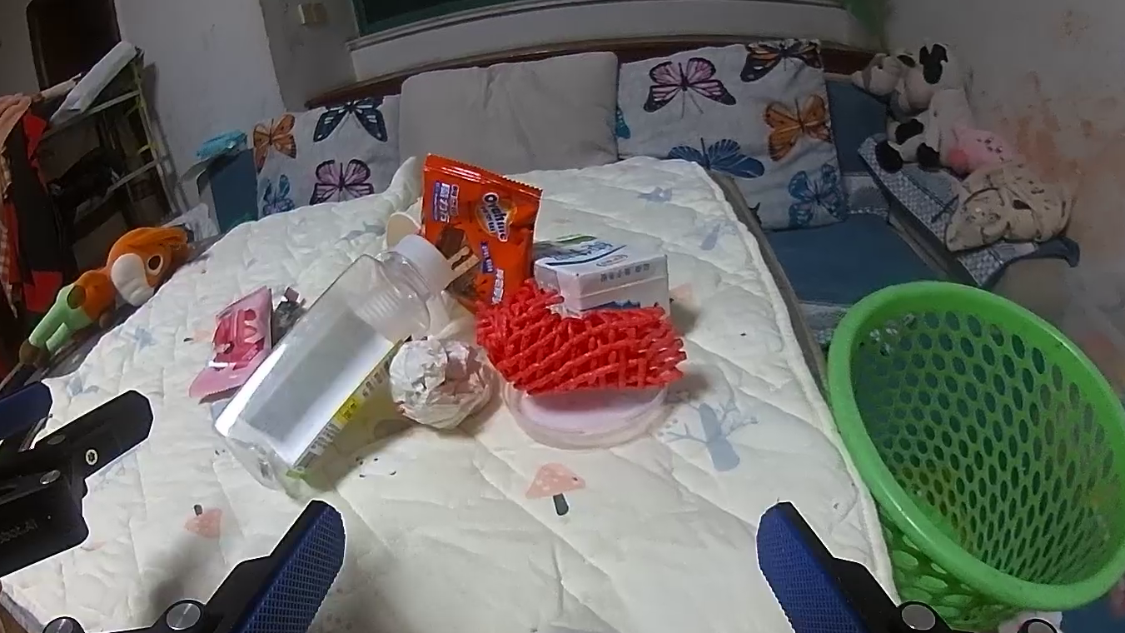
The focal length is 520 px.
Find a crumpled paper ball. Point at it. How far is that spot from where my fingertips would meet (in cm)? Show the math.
Where the fingertips would meet: pixel (554, 502), depth: about 12.9 cm
Crumpled paper ball: pixel (440, 378), depth: about 26.1 cm
Forward = object depth - fingertip depth = 26.1 - 12.9 = 13.2 cm
Right of the fingertips: about -5.7 cm
Down from the fingertips: about -2.8 cm
Total distance = sqrt(forward^2 + right^2 + down^2) = sqrt(13.2^2 + (-5.7)^2 + (-2.8)^2) = 14.6 cm
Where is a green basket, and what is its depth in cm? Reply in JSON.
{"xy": [988, 441], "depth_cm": 33.0}
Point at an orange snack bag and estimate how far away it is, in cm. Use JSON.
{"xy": [482, 224], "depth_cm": 31.9}
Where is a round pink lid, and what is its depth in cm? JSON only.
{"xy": [589, 416], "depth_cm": 27.5}
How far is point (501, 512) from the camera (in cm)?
23.5
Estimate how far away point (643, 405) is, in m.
0.276
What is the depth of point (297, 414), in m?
0.265
